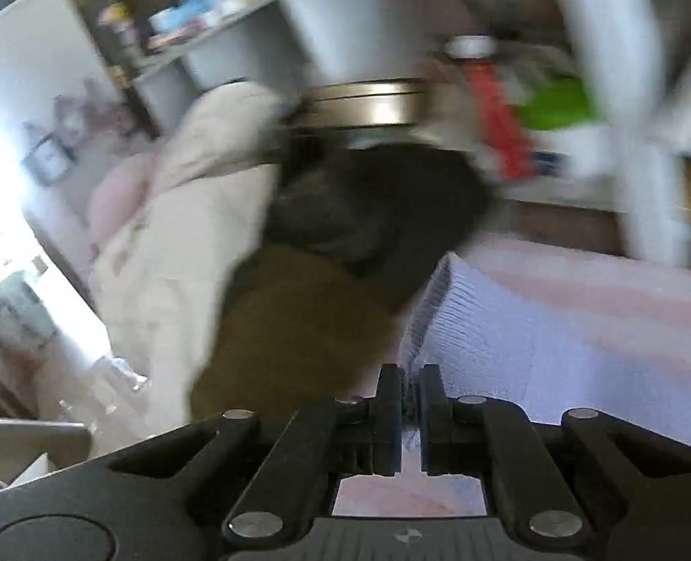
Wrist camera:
1. how far the surface at (159, 357) from the surface at (247, 22)
Answer in inches. Just the number.
28.2
2. how far the surface at (426, 137) from the surface at (65, 18)
Answer in inches. Just the number.
87.9
3. how far the surface at (507, 54) from the surface at (253, 111)
Answer in inches. Just the number.
12.5
4. whats closer to the camera the surface at (247, 22) or the surface at (159, 357)
surface at (159, 357)
